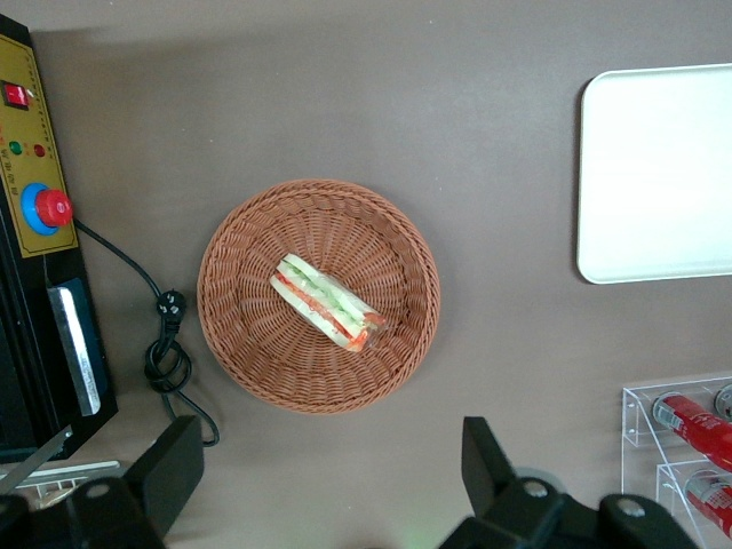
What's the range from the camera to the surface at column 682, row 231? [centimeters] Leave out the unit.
58.6
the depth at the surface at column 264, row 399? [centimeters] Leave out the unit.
56.1
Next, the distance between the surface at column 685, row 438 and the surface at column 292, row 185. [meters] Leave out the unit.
0.610
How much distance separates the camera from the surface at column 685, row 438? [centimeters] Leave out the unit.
59.1
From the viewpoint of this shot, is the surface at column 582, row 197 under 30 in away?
yes
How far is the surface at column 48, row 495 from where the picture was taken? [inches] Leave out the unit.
25.0
